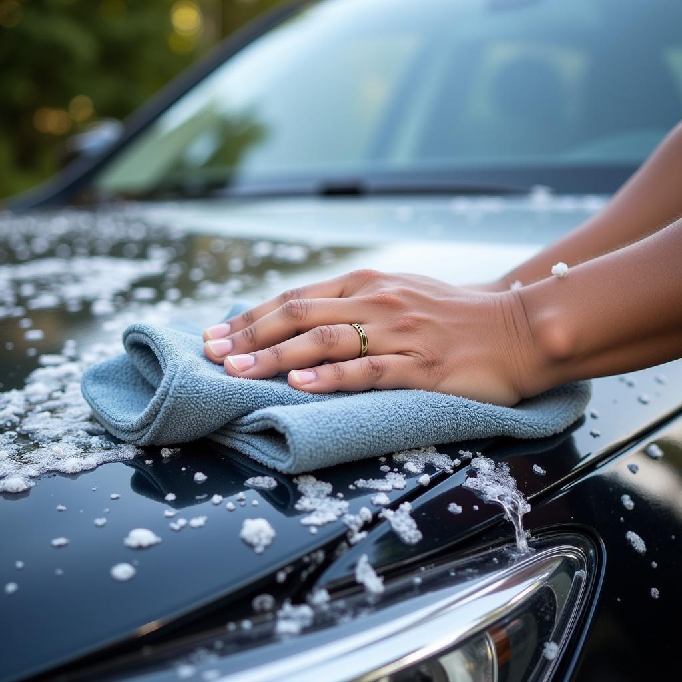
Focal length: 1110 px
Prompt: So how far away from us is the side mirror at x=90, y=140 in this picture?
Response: It's 2688 millimetres away.

